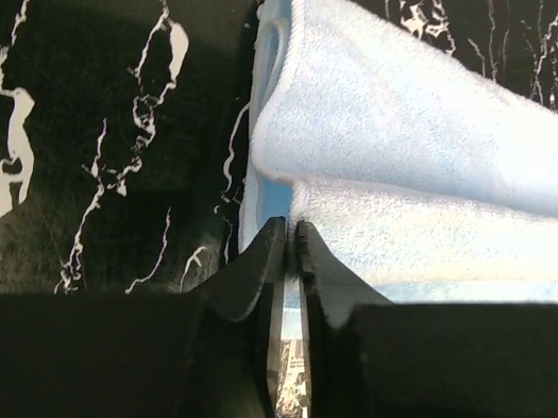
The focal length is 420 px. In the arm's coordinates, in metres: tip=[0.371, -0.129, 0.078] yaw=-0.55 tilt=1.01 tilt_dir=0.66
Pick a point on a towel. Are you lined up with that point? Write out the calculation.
Towel: at (357, 102)
Spot straight below the gripper: (225, 223)
Gap right in the picture ≈ 0.062 m
Gap up in the picture ≈ 0.064 m
Picture right, in the arm's axes = (cos(yaw), sin(yaw)) = (cos(-0.55), sin(-0.55)) = (0.853, -0.523)
Picture up, in the arm's axes = (-sin(yaw), cos(yaw)) = (0.523, 0.853)
Move = gap right * picture right + gap up * picture up = 0.062 * (0.853, -0.523) + 0.064 * (0.523, 0.853) = (0.086, 0.022) m
New position = tip + move = (0.371, -0.129) + (0.086, 0.022) = (0.457, -0.107) m
Distance to move = sqrt(0.086^2 + 0.022^2) = 0.089 m
Lined up (within 0.02 m)? 0.089 >= 0.02, so no
